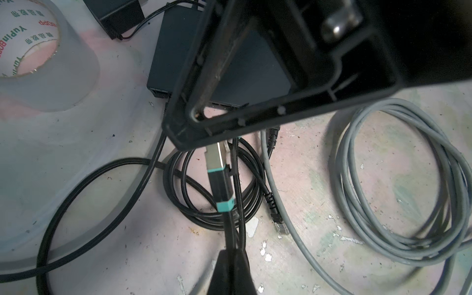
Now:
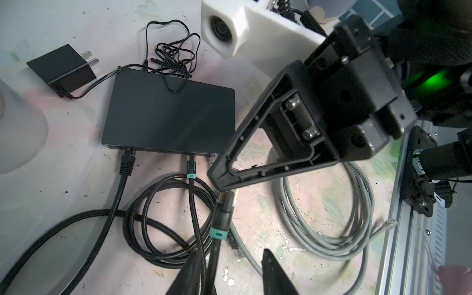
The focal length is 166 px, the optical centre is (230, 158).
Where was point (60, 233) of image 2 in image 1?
[107, 173]
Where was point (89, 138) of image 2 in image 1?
[135, 84]
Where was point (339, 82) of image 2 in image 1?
moved
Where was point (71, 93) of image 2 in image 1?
[122, 34]
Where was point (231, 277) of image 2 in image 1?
[269, 253]
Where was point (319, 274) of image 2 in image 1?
[376, 274]
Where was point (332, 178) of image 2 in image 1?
[412, 163]
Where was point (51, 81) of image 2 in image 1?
[102, 17]
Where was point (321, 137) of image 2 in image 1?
moved
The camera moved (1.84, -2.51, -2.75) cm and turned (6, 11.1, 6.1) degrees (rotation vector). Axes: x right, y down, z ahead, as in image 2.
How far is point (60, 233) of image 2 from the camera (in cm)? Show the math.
Match in image 1: (107, 173)
Lens distortion: small, but non-square pixels can throw off triangulation
Depth by eye ≈ 17.5 cm
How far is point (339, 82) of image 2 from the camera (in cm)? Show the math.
Match in image 1: it moved, so can't triangulate
Depth by eye ≈ 9.0 cm
